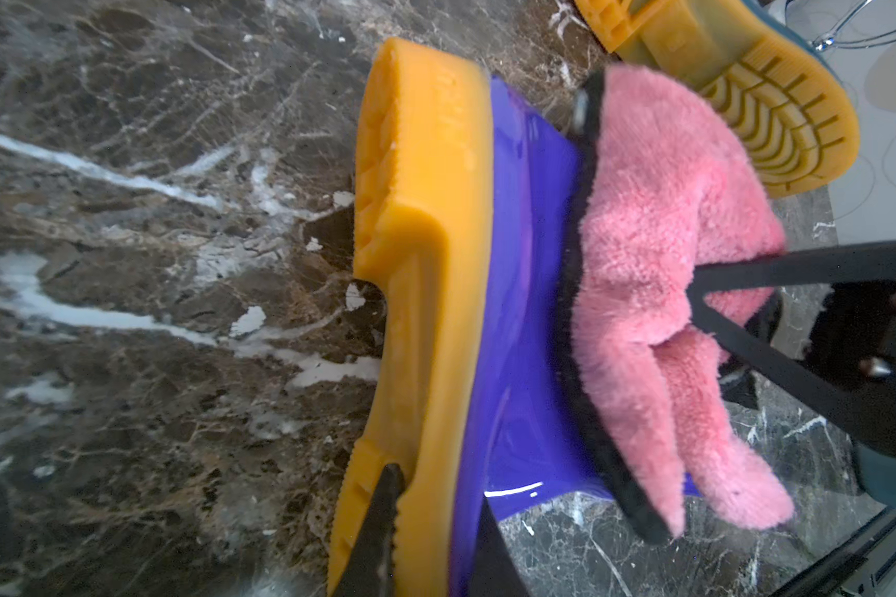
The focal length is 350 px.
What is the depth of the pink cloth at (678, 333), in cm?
12.8
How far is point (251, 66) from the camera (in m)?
0.137
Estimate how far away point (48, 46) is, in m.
0.108
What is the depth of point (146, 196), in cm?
11.5
